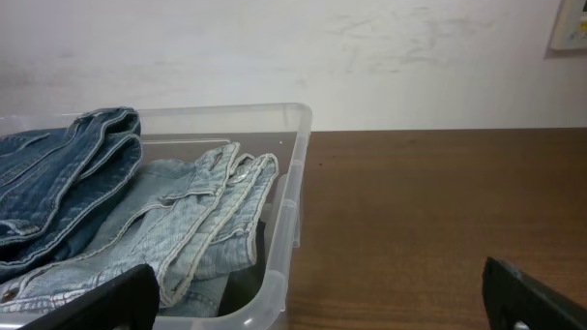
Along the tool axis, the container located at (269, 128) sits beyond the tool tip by 0.281 m.
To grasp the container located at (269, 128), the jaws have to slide left.
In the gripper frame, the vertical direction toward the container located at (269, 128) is down.
